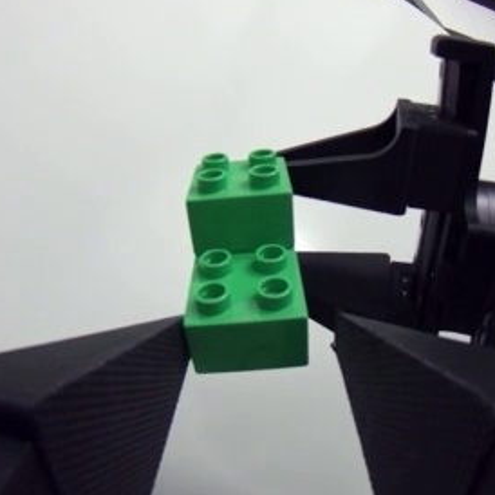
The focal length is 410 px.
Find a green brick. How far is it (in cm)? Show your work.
Location: (246, 317)
Opposite edges: (185, 313), (304, 303)
Apparent size = √((304 - 185)² + (313 - 303)²) = 119 px
Real size ≈ 3.7 cm
Depth = focal length · real size / apparent size = 410 · 3.7 / 119 = 12.7 cm
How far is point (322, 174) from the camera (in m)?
0.14
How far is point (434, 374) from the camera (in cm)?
6.6
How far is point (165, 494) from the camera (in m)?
0.24
